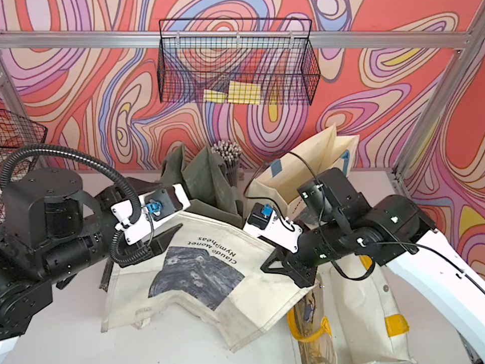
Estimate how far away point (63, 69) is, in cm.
99.0
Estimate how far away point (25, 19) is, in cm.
88.8
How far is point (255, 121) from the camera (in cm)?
113.9
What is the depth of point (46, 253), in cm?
38.7
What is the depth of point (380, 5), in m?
0.872
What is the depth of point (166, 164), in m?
0.864
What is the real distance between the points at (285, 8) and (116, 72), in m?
0.465
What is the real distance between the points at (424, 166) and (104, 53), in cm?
100.0
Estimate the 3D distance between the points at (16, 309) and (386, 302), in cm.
65.6
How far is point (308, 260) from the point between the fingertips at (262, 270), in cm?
11.7
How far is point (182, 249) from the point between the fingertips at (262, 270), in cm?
15.2
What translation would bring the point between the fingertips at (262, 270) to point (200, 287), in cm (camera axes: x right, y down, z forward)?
-11.6, 5.5, 10.4
